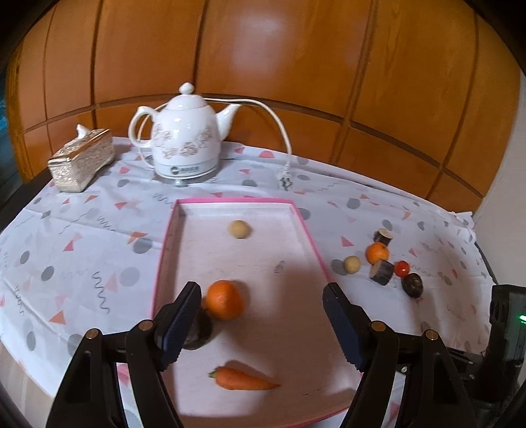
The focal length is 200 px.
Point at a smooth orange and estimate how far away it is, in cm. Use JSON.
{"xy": [225, 304], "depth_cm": 17.5}
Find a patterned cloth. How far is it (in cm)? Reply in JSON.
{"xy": [101, 250], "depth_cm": 23.0}
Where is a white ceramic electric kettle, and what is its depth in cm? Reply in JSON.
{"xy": [189, 132], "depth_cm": 31.7}
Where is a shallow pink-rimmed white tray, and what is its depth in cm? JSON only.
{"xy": [282, 339], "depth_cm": 18.7}
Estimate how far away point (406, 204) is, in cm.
49.1
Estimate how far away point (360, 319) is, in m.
0.076
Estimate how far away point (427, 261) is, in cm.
33.1
